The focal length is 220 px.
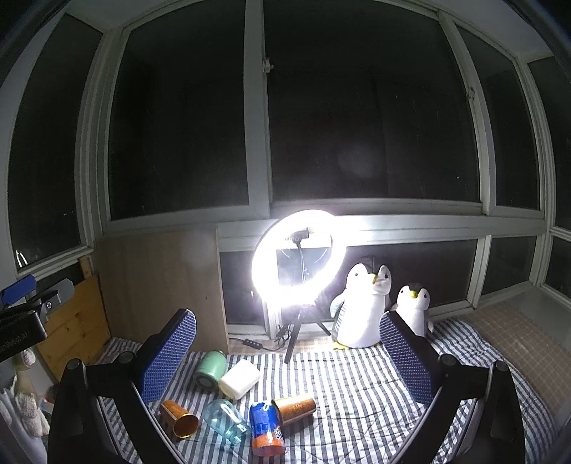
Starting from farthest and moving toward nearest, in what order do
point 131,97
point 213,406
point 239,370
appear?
point 131,97
point 239,370
point 213,406

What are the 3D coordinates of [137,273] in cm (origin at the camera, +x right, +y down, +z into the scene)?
(-51.6, 9.5, 63.6)

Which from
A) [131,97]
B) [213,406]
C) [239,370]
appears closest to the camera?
[213,406]

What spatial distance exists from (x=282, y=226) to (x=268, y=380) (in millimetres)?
419

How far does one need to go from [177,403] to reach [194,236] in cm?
48.8

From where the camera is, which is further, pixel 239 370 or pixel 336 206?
pixel 336 206

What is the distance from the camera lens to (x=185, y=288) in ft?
2.065

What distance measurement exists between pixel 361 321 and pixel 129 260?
0.810 metres

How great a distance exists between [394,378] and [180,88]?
1.132 m

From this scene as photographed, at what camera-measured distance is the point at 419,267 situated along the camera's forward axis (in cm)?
71.2

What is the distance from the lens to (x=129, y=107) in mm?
562

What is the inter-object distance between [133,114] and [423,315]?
1217 millimetres

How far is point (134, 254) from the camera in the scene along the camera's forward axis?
63.5 centimetres

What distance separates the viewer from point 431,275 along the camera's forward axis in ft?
2.366

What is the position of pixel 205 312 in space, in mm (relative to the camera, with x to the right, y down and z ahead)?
(-252, 203, 630)

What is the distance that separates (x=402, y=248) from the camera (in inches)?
27.23

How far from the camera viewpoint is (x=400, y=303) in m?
0.587

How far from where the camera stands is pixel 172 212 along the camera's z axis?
0.641 metres

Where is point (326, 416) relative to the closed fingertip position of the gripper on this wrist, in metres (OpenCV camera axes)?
(0.092, 0.358, 0.263)

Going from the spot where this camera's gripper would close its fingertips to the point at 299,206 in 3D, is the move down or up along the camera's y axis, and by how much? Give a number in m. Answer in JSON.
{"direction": "up", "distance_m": 0.159}

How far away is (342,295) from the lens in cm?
68.8

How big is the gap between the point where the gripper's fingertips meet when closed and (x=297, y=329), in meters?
0.549

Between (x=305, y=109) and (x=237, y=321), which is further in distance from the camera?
(x=237, y=321)

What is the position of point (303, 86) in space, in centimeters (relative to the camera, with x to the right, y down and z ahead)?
(5.5, -51.8, 57.0)

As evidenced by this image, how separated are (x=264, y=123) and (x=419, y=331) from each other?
0.772 metres

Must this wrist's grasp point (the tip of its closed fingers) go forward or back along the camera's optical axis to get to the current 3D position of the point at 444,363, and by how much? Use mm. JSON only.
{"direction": "back", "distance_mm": 71}

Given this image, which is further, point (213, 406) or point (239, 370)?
point (239, 370)
